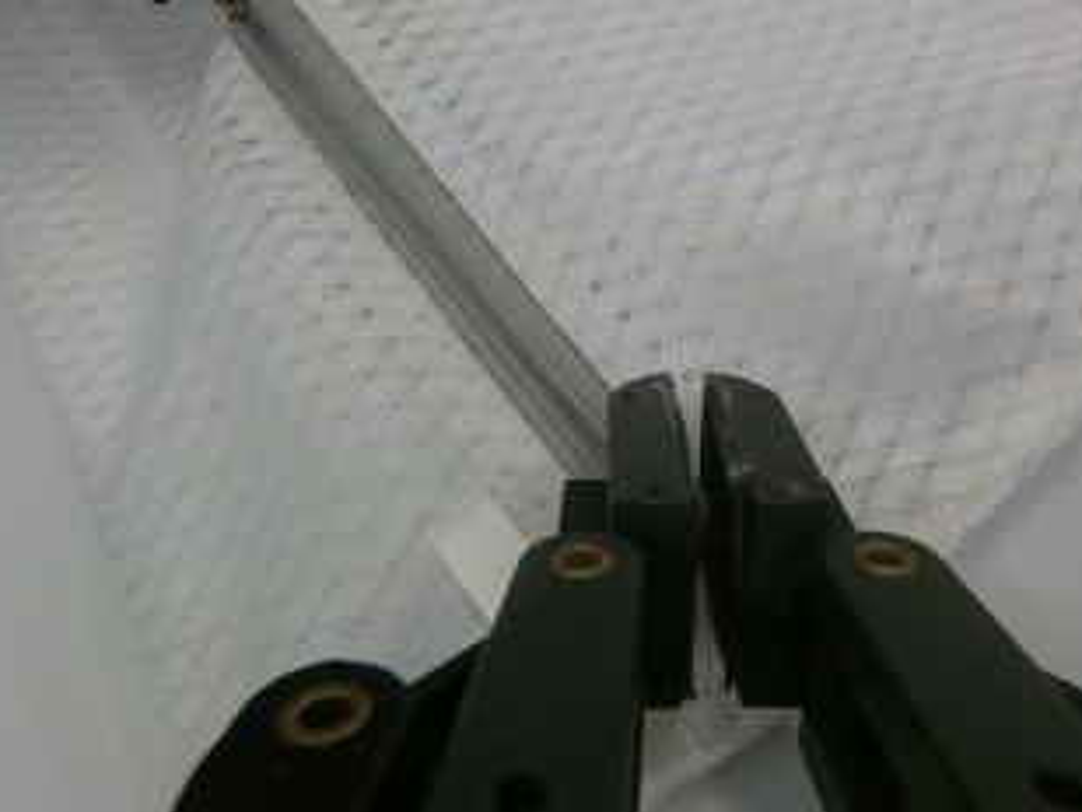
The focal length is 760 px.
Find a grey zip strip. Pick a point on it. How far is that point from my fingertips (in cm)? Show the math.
Where the fingertips would meet: at (703, 463), depth ≈ 11.2 cm
Grey zip strip: at (555, 386), depth ≈ 10.5 cm
Forward = object depth − fingertip depth = 10.5 − 11.2 = -0.7 cm
Right of the fingertips ≈ -2.1 cm
Down from the fingertips ≈ -1.1 cm
Total distance = √(forward² + right² + down²) = √((-0.7)² + (-2.1)² + (-1.1)²) = 2.5 cm
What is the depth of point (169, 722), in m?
0.106
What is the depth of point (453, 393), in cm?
10.7
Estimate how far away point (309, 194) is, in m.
0.135
